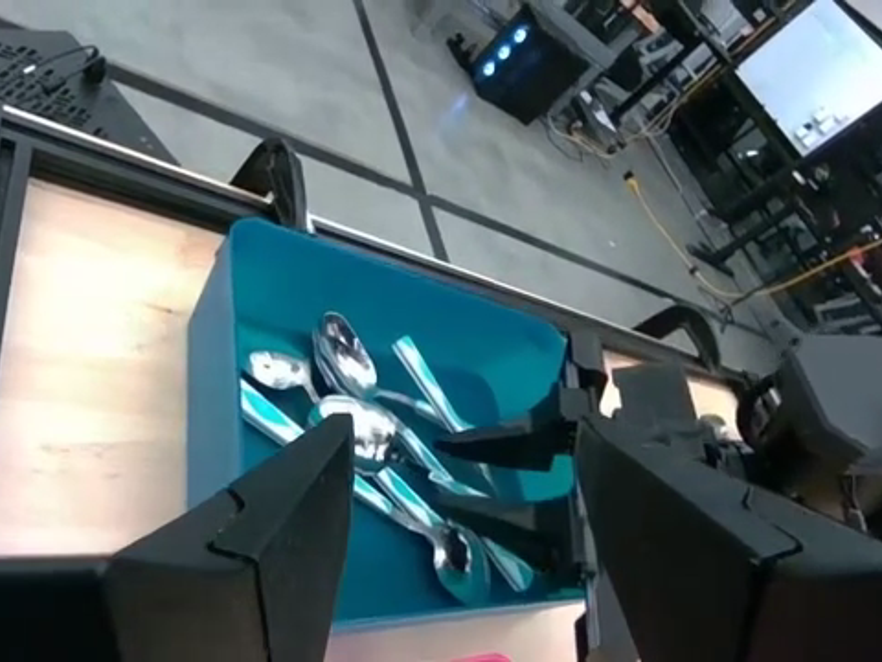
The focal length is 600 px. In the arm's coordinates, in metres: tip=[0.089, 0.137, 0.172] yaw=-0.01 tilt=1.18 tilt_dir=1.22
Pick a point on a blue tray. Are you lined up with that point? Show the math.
Blue tray: at (289, 276)
Spot straight below the gripper: (125, 645)
Gap right in the image ≈ 0.020 m
Gap up in the image ≈ 0.180 m
Image right, in the arm's axes = (cos(yaw), sin(yaw)) = (cos(-0.01), sin(-0.01)) = (1.000, -0.010)
Image up, in the arm's axes = (-sin(yaw), cos(yaw)) = (0.010, 1.000)
Move = gap right * image right + gap up * image up = 0.020 * (1.000, -0.010) + 0.180 * (0.010, 1.000) = (0.022, 0.180) m
Target = tip + move = (0.089, 0.137) + (0.022, 0.180) = (0.111, 0.317) m
Length of the move = sqrt(0.022^2 + 0.180^2) = 0.181 m
Lined up (within 0.02 m)? 0.181 >= 0.02, so no
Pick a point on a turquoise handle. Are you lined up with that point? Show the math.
Turquoise handle: at (265, 414)
Spot straight below the gripper: (125, 645)
Gap right in the image ≈ 0.032 m
Gap up in the image ≈ 0.109 m
Image right, in the arm's axes = (cos(yaw), sin(yaw)) = (cos(-0.01), sin(-0.01)) = (1.000, -0.010)
Image up, in the arm's axes = (-sin(yaw), cos(yaw)) = (0.010, 1.000)
Move = gap right * image right + gap up * image up = 0.032 * (1.000, -0.010) + 0.109 * (0.010, 1.000) = (0.033, 0.109) m
Target = tip + move = (0.089, 0.137) + (0.033, 0.109) = (0.122, 0.246) m
Length of the move = sqrt(0.033^2 + 0.109^2) = 0.114 m
Lined up (within 0.02 m)? 0.114 >= 0.02, so no
